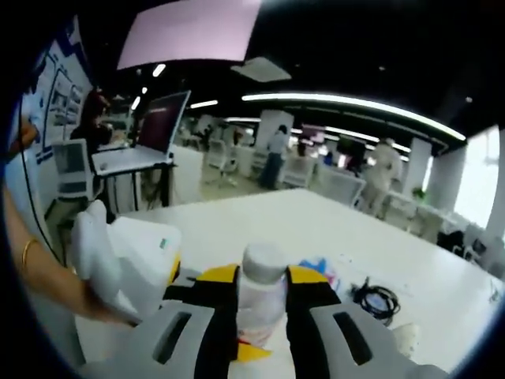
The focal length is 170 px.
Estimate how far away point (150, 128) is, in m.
0.533
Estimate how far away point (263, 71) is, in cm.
267.4
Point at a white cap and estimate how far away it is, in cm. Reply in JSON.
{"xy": [263, 262], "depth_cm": 10.0}
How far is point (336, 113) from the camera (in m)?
4.638
